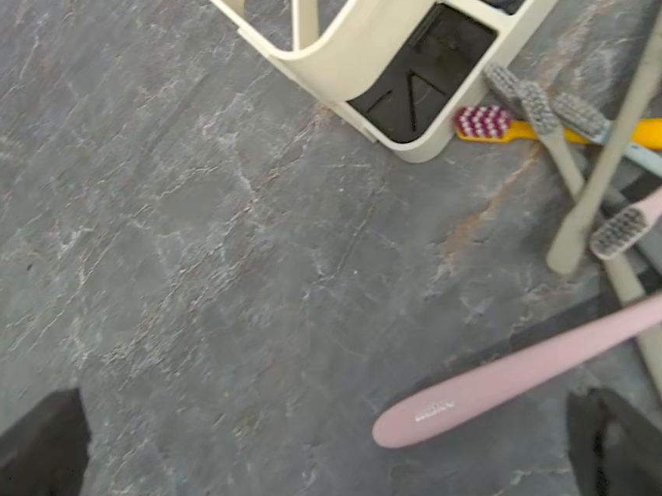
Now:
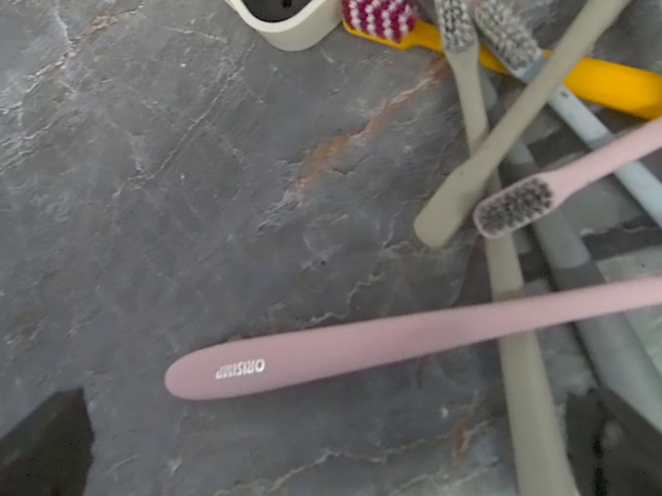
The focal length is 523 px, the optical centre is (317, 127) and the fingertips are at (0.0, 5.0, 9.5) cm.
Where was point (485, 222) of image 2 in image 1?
[600, 248]
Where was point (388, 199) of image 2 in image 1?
[521, 255]
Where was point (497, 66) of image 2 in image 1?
[580, 139]
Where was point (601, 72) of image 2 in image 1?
[659, 126]
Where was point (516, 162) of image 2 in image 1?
[613, 202]
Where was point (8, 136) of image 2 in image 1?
[215, 270]
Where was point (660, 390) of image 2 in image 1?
out of view
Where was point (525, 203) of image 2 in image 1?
[626, 225]
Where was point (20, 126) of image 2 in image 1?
[223, 261]
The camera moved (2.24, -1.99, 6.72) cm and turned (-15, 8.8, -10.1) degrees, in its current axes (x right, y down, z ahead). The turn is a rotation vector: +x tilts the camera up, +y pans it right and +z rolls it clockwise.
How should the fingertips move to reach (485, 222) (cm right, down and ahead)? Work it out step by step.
Same point in image 1: (600, 248)
Lens distortion: small
Corrected for the turn = (600, 248) rotated by (15, -8.8, 10.1) degrees = (485, 143)
Disparity in y = 143 - 222 = -79 px
Pixels from centre = 143 - 127 = 16 px
Depth = (focal length * move down - pixels from centre * move ahead) / disparity = (523 * (-1.99) - 16 * 6.72) / (-79) = (-1040.77 - 107.52) / (-79) = -1148.29 / (-79) = 14.5 cm
Right of the camera: about 4.7 cm
Down from the camera: about 2.5 cm
Offset = (right, down, depth) - fingertips = (4.7, 2.5, 14.5) - (0.0, 5.0, 9.5) = (4.7, -2.5, 5.0) cm
Between the fingers? no
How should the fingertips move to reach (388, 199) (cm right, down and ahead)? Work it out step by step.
Same point in image 1: (521, 255)
Lens distortion: small, but non-square pixels can throw off triangulation
Estimated depth: about 16.5 cm
Right of the camera: about 2.2 cm
Down from the camera: about 2.1 cm
Offset = (right, down, depth) - fingertips = (2.2, 2.1, 16.5) - (0.0, 5.0, 9.5) = (2.2, -2.9, 7.0) cm
Between the fingers? no
